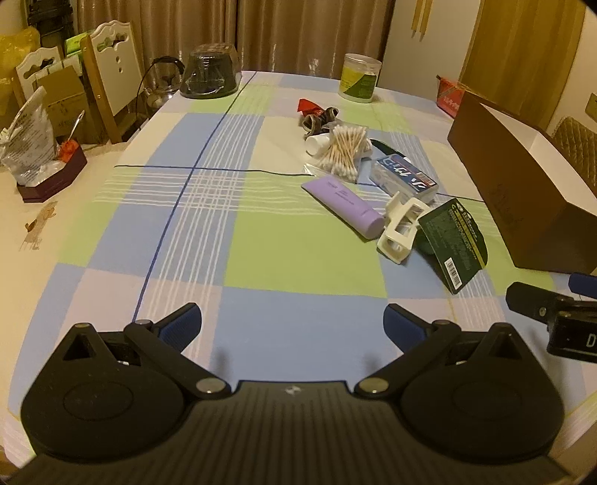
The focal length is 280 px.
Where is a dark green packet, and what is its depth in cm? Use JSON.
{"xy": [450, 241], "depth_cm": 26.1}
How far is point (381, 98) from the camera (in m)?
0.589
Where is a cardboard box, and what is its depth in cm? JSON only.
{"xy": [71, 105], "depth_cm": 70.9}
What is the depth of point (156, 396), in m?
0.051
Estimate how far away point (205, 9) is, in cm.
104.7
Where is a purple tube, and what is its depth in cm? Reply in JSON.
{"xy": [328, 191], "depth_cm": 31.1}
